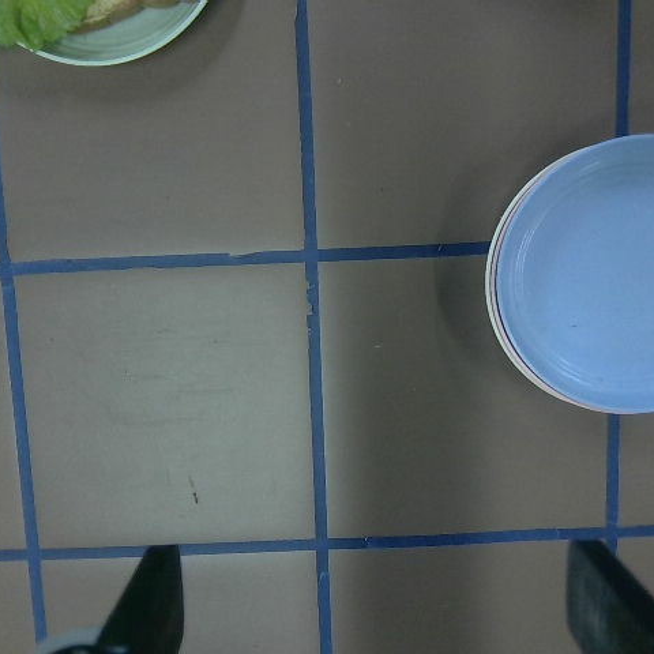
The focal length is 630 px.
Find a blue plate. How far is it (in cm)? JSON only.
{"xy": [624, 262], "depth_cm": 49.0}
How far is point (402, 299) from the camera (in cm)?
50.4
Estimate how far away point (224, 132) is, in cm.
48.8
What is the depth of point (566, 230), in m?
0.485
